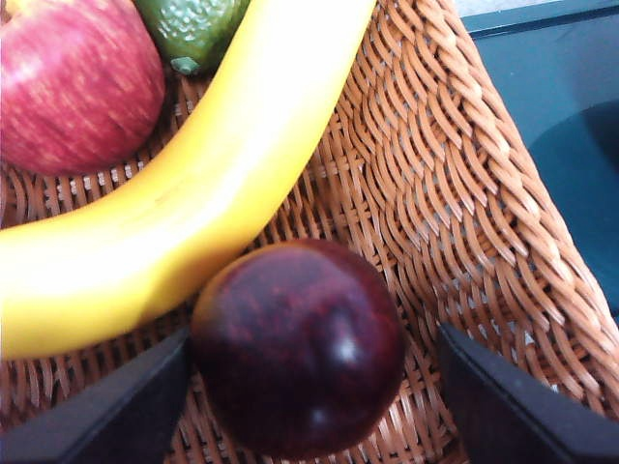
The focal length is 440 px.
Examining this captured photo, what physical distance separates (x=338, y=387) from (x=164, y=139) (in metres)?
0.124

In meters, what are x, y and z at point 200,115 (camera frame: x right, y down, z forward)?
(-0.037, -0.038, 0.141)

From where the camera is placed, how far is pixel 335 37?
0.459 ft

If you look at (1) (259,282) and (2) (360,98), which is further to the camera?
(2) (360,98)

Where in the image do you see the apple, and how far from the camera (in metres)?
(78, 81), 0.125 metres

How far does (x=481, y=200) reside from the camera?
13.5 cm

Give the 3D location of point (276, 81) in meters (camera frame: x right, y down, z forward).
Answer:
(-0.012, -0.046, 0.135)

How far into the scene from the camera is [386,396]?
0.346ft

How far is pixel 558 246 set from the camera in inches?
4.74

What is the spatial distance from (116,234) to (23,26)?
0.062 metres

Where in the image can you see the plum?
(298,349)

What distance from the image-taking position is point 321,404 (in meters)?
0.097

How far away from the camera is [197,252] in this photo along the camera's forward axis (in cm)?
13.1

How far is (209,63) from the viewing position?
6.45 inches

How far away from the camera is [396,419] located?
0.155m

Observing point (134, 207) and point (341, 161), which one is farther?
point (341, 161)

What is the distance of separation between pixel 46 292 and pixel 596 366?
0.462 ft

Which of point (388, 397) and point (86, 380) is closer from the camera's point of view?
point (388, 397)

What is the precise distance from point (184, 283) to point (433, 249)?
8.4 centimetres

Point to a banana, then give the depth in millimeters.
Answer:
(185, 185), 132 millimeters
